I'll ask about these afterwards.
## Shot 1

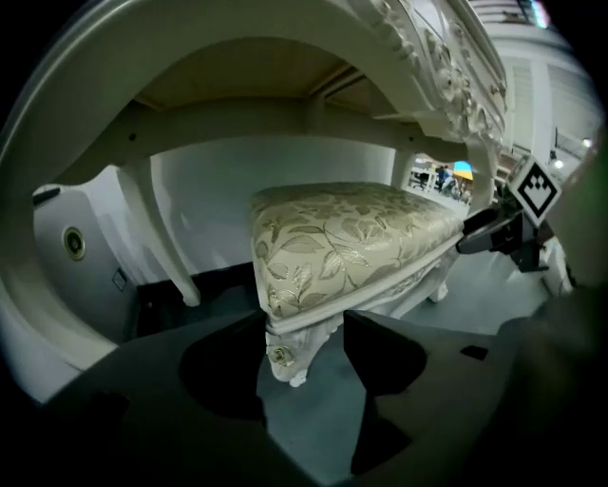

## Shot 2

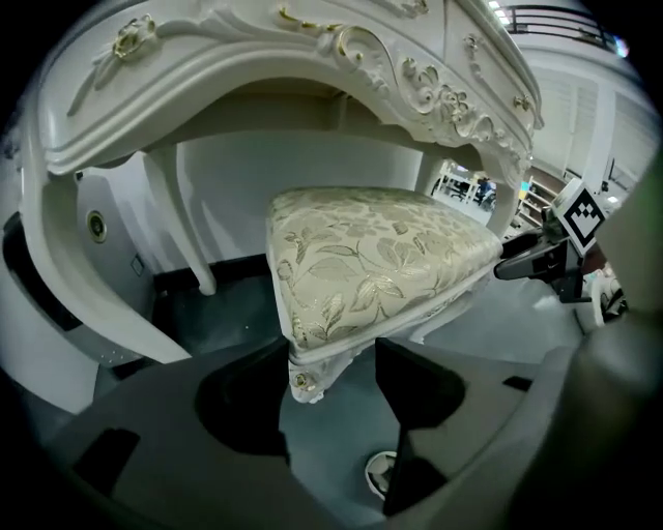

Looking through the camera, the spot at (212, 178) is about 37 cm away.
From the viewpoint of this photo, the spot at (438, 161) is 48 cm away.
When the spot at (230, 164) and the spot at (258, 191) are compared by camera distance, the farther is the spot at (258, 191).
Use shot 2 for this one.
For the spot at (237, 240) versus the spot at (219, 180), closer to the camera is the spot at (219, 180).
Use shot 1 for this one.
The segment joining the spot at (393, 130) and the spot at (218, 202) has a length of 66 cm.
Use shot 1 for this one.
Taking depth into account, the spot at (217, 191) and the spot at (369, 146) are 59 cm apart.
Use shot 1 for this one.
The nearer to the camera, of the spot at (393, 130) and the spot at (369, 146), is the spot at (393, 130).
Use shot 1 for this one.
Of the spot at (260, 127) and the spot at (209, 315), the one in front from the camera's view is the spot at (260, 127).
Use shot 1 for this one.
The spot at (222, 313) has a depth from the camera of 45 cm.
